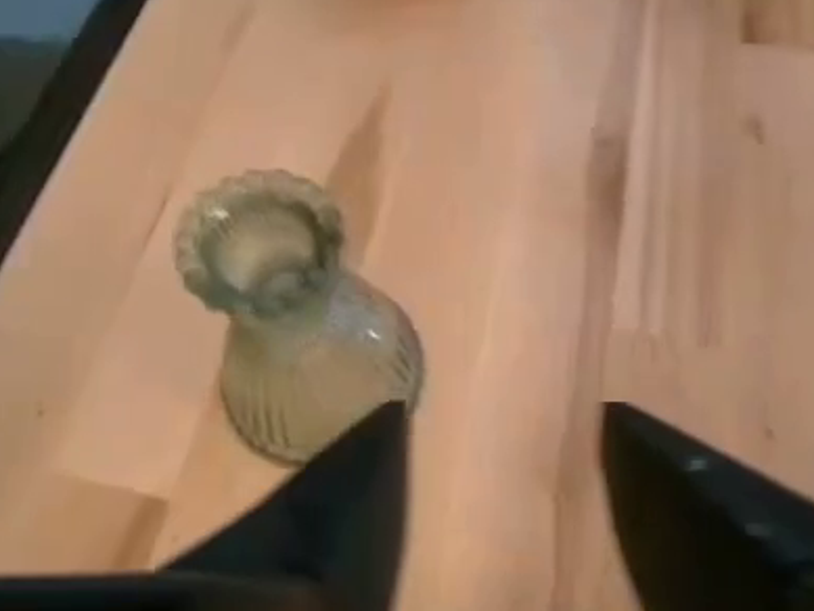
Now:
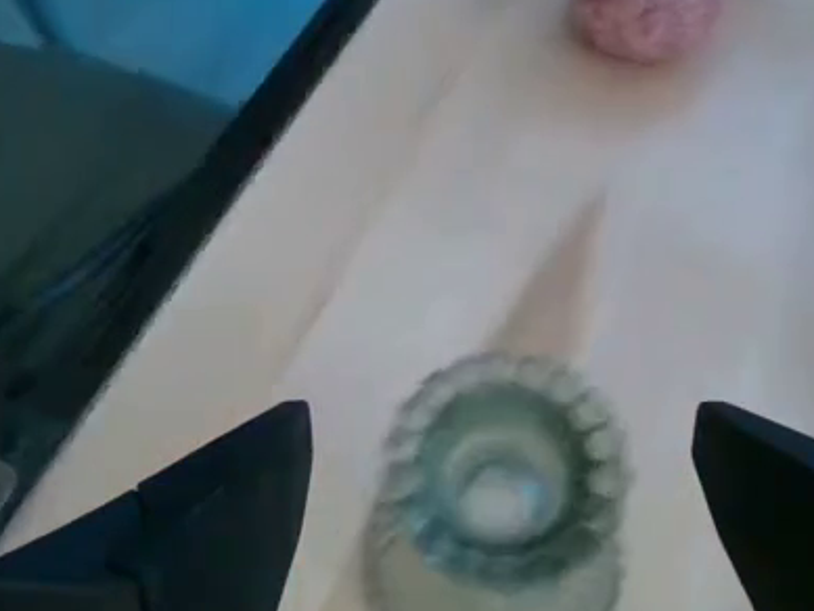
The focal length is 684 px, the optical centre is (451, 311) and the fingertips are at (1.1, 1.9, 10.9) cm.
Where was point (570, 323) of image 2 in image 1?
[374, 184]
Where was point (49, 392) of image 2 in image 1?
out of view
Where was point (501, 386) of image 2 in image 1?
[258, 195]
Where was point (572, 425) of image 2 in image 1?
[314, 214]
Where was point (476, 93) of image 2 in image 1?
[275, 16]
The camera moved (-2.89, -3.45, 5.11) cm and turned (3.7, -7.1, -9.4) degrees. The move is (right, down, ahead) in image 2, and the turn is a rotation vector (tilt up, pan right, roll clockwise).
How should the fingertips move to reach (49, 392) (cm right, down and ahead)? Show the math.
Match in image 1: out of view, so can't triangulate
Depth: about 19.9 cm
Right of the camera = (x - centre x) * depth / focal length = (49 - 451) * 19.9 / 684 = -11.7 cm
Down from the camera = (y - centre y) * depth / focal length = (392 - 311) * 19.9 / 684 = 2.4 cm
From the fingertips = (right, down, depth) - fingertips = (-11.7, 2.4, 19.9) - (1.1, 1.9, 10.9) = (-12.8, 0.5, 9.0) cm
Between the fingers? no
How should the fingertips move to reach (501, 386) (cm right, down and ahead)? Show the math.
Match in image 1: (258, 195)
Lens distortion: small
Corrected for the turn = (258, 195) rotated by (-3.7, 7.1, 9.4) degrees = (365, 220)
Parallax in y = 220 - 386 = -166 px
Pixels from centre = 220 - 311 = -91 px
Depth = (focal length * move down - pixels from centre * move ahead) / parallax = (684 * (-3.45) - (-91) * 5.11) / (-166) = (-2359.8 - (-465.01)) / (-166) = -1894.79 / (-166) = 11.4 cm
Right of the camera = (x - centre x) * depth / focal length = (501 - 451) * 11.4 / 684 = 0.8 cm
Down from the camera = (y - centre y) * depth / focal length = (386 - 311) * 11.4 / 684 = 1.2 cm
From the fingertips = (right, down, depth) - fingertips = (0.8, 1.2, 11.4) - (1.1, 1.9, 10.9) = (-0.3, -0.7, 0.5) cm
Between the fingers? maybe
